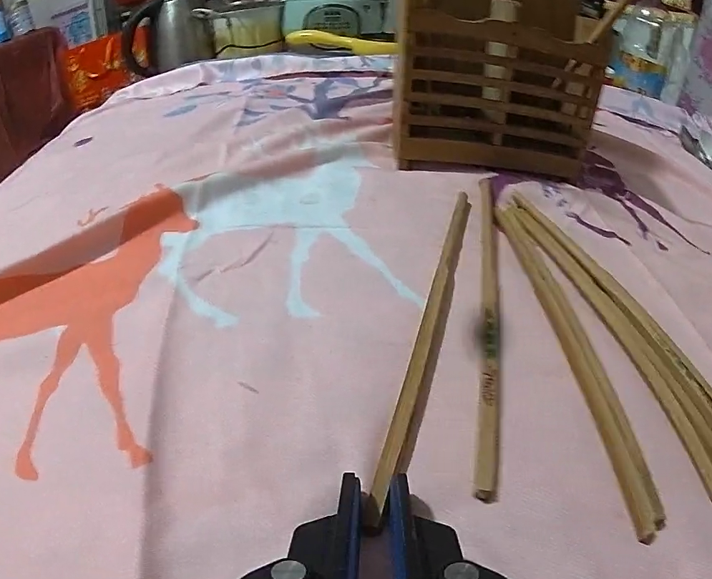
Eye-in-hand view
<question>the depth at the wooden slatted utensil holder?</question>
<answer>0.27 m</answer>
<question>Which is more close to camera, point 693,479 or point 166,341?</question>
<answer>point 693,479</answer>
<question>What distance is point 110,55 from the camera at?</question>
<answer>1.54 m</answer>
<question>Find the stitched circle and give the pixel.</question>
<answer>not in this picture</answer>
